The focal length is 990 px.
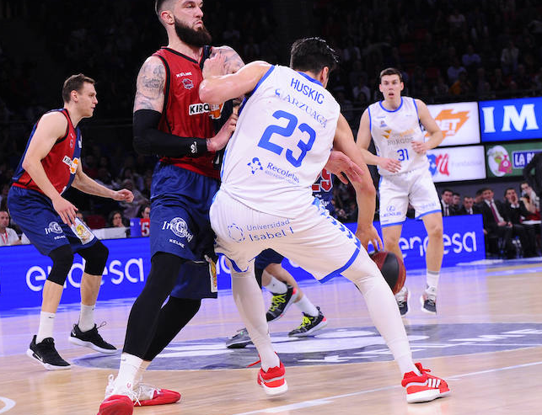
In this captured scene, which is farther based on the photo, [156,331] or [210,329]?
[210,329]

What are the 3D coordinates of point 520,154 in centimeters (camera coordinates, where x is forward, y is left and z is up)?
(2414, -603, 128)

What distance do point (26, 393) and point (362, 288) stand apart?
2163mm

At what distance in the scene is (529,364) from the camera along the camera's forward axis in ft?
17.4

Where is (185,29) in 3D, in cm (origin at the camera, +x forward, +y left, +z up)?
(485, 42, 87)

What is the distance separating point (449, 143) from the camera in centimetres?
2396

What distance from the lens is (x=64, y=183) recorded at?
730 cm

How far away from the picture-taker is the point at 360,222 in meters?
4.94

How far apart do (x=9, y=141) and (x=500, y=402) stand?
1701 cm

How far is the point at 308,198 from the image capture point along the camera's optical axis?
4.58 meters

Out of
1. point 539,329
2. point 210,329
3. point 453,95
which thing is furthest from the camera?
point 453,95

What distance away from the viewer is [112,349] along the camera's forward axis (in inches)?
290

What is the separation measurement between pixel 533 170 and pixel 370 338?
1175 centimetres

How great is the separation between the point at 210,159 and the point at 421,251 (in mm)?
12622

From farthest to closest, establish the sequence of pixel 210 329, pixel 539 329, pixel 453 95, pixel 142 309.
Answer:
pixel 453 95 > pixel 210 329 > pixel 539 329 > pixel 142 309

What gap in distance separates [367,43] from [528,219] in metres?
7.86

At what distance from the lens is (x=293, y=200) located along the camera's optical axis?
14.8 ft

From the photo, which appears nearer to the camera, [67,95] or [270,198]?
[270,198]

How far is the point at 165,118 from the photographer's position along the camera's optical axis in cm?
482

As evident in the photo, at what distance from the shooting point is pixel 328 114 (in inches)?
184

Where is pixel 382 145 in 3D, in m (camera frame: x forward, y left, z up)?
(9.55, -1.07, 0.60)

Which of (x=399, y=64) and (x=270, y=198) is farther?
(x=399, y=64)

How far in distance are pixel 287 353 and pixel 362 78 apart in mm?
18426
